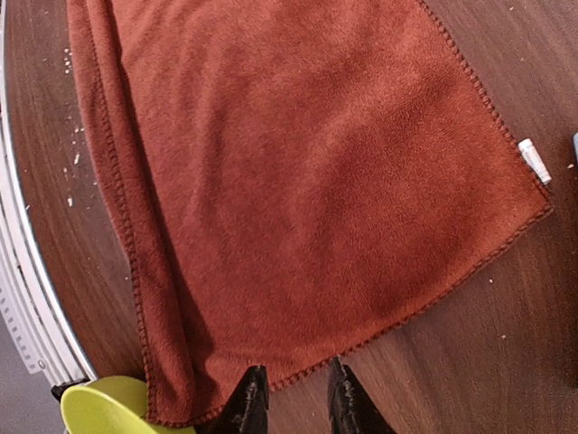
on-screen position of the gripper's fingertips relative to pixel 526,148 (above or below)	below
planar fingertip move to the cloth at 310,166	0.7 cm to the right, then 4.6 cm up
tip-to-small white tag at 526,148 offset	13.3 cm to the right, then 6.7 cm up, then 8.0 cm forward
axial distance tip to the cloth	9.3 cm
